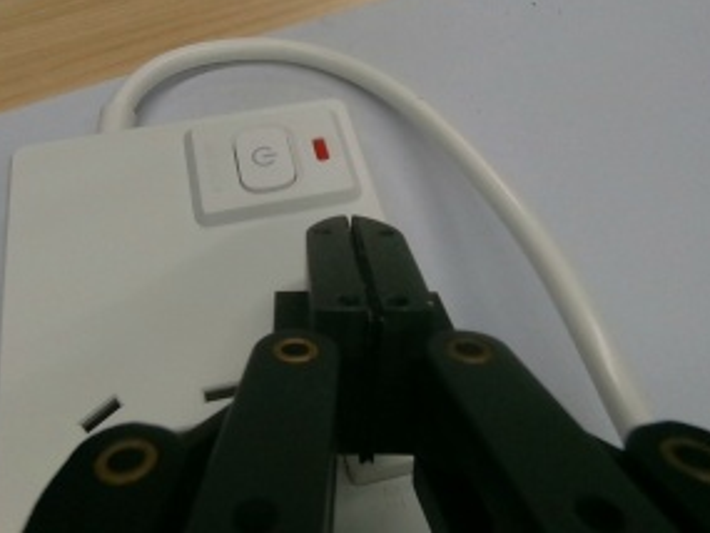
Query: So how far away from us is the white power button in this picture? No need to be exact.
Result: 5 inches.
